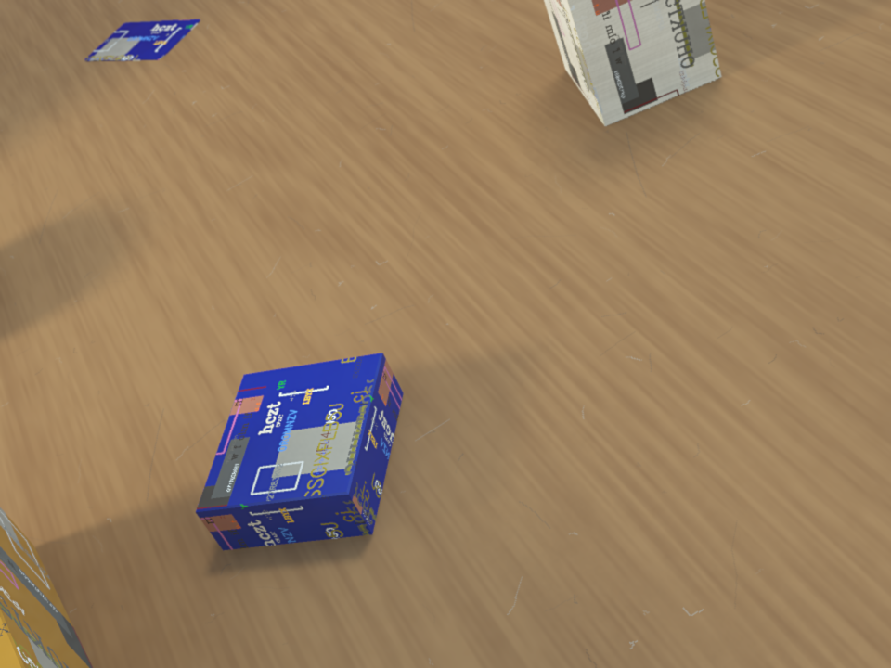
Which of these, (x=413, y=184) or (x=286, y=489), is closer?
(x=286, y=489)

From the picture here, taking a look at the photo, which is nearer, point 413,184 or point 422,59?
point 413,184

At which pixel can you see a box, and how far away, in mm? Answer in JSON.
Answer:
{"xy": [303, 454], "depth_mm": 511}

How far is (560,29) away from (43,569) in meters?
0.383

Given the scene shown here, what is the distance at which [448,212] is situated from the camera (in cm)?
65.3

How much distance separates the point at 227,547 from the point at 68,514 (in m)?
0.100

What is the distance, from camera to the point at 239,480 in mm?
513

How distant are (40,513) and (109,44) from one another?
50.5 centimetres

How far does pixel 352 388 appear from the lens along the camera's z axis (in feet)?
1.745

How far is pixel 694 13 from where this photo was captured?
63.4cm

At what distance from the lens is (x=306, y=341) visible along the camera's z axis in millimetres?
613

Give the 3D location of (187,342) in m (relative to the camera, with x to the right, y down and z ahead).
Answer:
(-0.134, 0.005, 0.646)

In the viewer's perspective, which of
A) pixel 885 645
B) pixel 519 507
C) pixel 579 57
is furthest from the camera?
pixel 579 57

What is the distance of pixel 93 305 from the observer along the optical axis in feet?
2.309

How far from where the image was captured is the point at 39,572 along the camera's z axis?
0.532 m

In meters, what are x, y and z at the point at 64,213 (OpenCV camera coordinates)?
(-0.244, -0.077, 0.796)

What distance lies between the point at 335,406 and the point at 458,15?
0.380 m

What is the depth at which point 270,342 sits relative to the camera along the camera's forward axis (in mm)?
622
